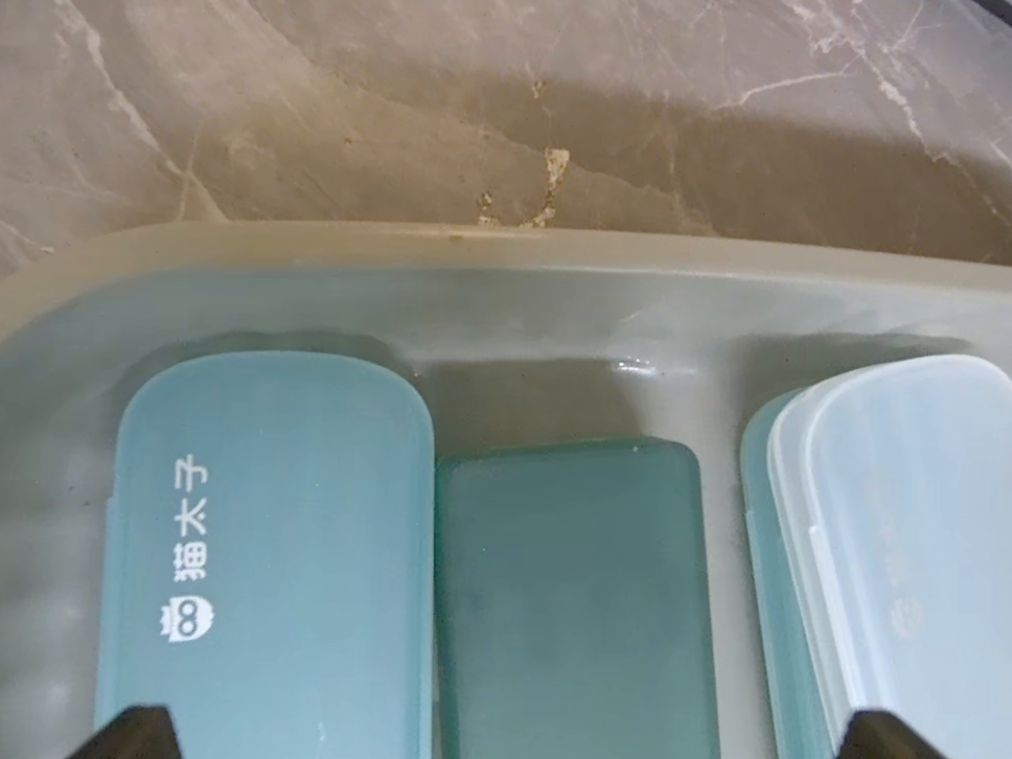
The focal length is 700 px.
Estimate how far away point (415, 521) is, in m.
0.173
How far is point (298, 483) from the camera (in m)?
0.166
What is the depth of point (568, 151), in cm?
21.8
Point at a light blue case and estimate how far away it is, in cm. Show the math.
Position in the image: (270, 629)
Endpoints: (98, 676), (429, 674)
Span in pixels = √((429 − 98)² + (676 − 674)²) = 331 px
Real span ≈ 7.4 cm
Distance = focal length × real span ÷ span in pixels = 700 × 7.4 ÷ 331 = 15.6 cm
